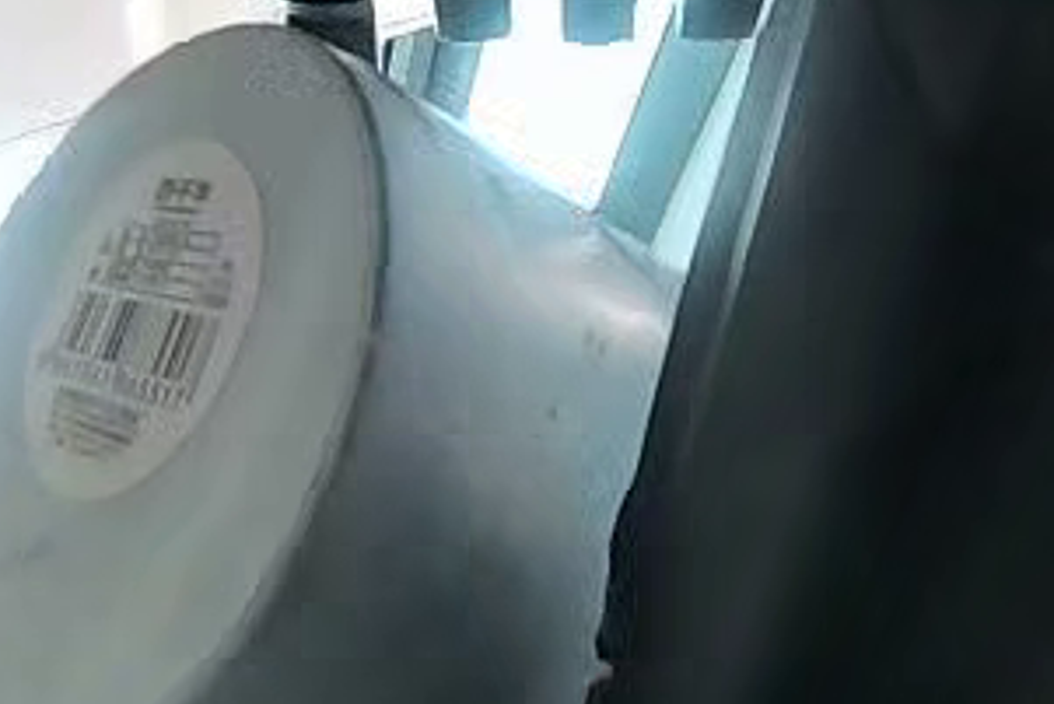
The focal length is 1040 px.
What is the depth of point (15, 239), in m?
0.117
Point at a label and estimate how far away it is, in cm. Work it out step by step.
Location: (145, 320)
Edge pixels: (70, 495), (222, 148)
Size in pixels = √((222 - 70)² + (495 - 148)²) = 379 px
True size ≈ 3.4 cm
Distance = focal length × true size / size in pixels = 1040 × 3.4 / 379 = 9.3 cm
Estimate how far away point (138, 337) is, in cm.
9.5
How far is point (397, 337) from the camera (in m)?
0.079
